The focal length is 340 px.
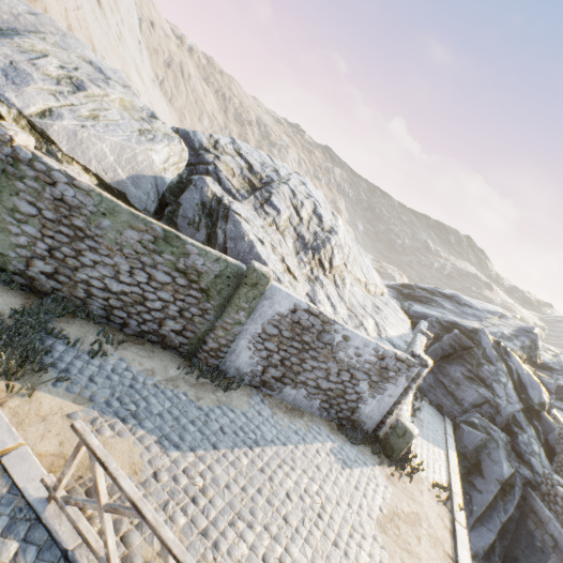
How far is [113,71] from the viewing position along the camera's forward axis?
13608 mm

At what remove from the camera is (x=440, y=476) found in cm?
1151

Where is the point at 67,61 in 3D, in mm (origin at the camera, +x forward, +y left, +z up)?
(11605, 6977, 7256)

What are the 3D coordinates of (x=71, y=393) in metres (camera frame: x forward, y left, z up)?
(6.77, 3.92, -2.09)

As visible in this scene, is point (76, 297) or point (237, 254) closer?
point (76, 297)

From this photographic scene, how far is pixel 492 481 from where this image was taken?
1474 cm

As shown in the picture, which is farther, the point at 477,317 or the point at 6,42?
the point at 477,317

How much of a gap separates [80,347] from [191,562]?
5458 mm

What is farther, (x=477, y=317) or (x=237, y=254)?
(x=477, y=317)

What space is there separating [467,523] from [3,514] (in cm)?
1702

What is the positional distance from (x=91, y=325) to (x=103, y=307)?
506 millimetres

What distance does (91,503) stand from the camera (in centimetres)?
465

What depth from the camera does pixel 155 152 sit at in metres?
11.5

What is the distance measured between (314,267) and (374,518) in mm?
10329

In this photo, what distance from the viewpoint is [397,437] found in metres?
10.6

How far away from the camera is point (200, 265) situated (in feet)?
29.1

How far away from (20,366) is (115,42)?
47.9 metres

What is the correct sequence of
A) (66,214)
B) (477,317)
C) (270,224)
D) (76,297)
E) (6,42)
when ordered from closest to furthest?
1. (66,214)
2. (76,297)
3. (6,42)
4. (270,224)
5. (477,317)

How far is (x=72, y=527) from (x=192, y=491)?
6.27ft

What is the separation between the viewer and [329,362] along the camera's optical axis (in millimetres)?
10147

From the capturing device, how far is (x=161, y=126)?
12699mm

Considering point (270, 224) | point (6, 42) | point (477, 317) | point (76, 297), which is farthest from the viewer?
point (477, 317)

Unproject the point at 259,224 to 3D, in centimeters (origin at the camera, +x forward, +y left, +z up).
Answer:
(1308, 79, 220)
